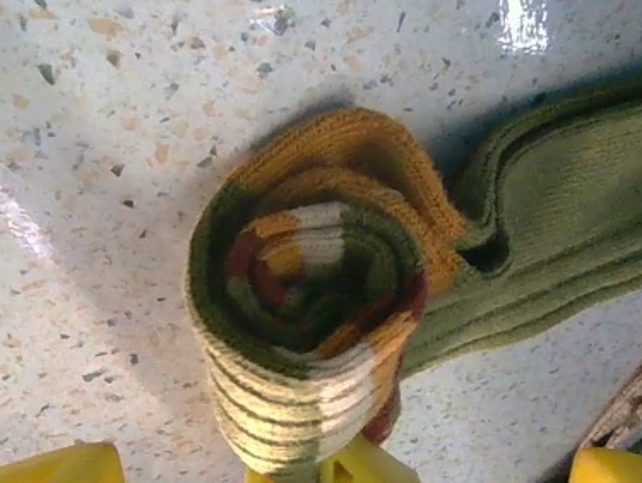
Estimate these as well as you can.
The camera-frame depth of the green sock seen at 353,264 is 0.128 m.
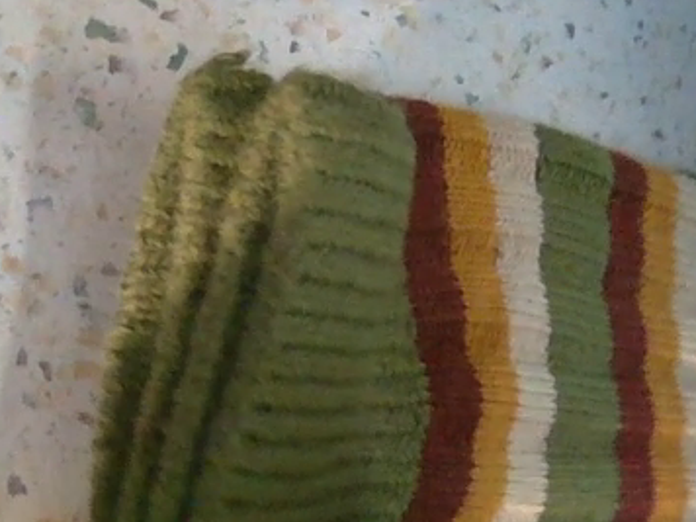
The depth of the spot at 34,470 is 0.090 m.
